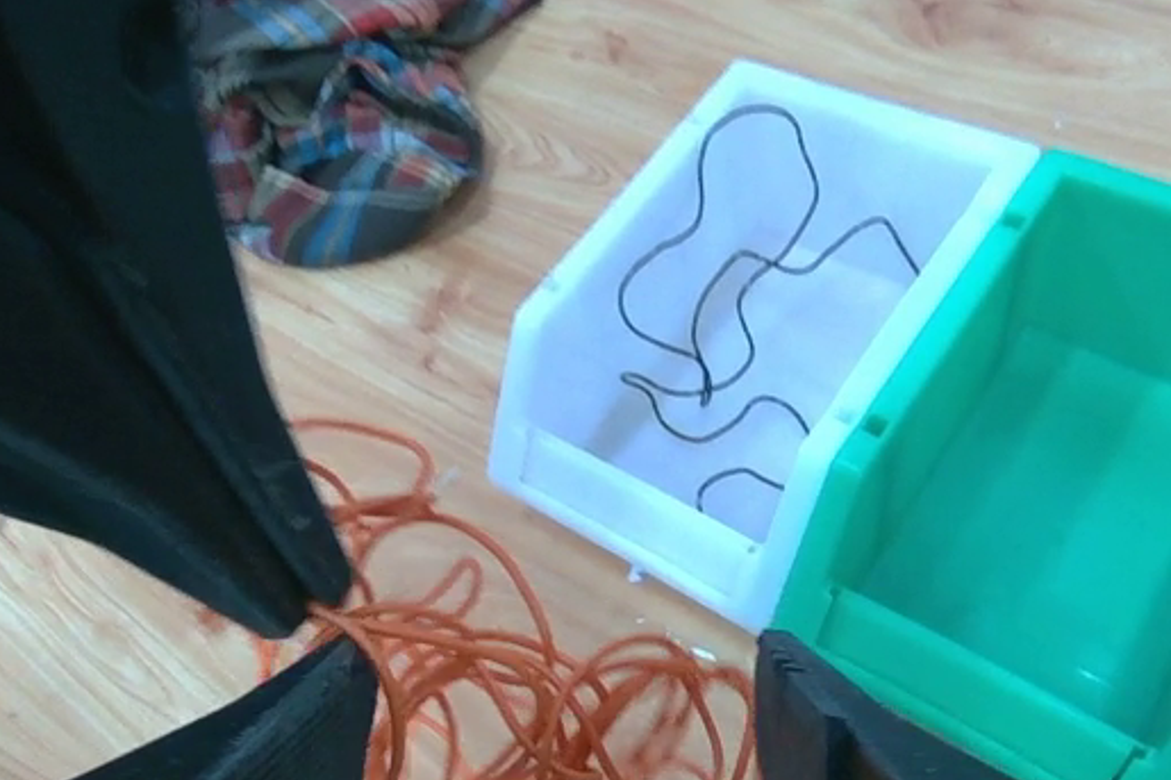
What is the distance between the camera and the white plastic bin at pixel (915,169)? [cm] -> 34.0 cm
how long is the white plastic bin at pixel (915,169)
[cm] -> 18.3 cm
